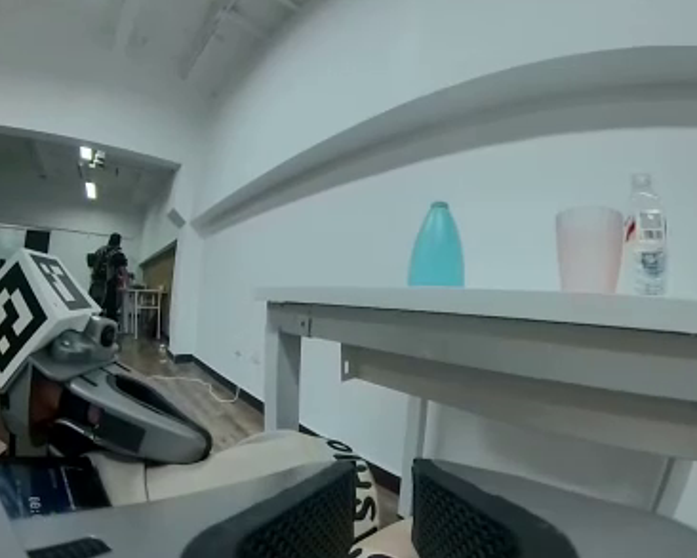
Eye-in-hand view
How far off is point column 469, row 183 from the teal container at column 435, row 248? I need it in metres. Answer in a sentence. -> As the crow flies, the teal container at column 435, row 248 to point column 469, row 183 is 0.691 meters.
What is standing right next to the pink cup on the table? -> A clear plastic bottle is standing next to the pink cup.
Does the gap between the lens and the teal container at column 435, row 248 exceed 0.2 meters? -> yep
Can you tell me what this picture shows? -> A gripper's dark textured fingers are in front of a white table holding a teal bottle, a pink cup and a clear bottle, with another handheld device bearing a black-and-white marker at the left and a person in the background.
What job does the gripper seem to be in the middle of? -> It seems to be getting ready to handle one of the items on the table, though it isn't holding anything yet.
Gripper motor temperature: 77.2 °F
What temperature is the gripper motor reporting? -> 77.2 °F
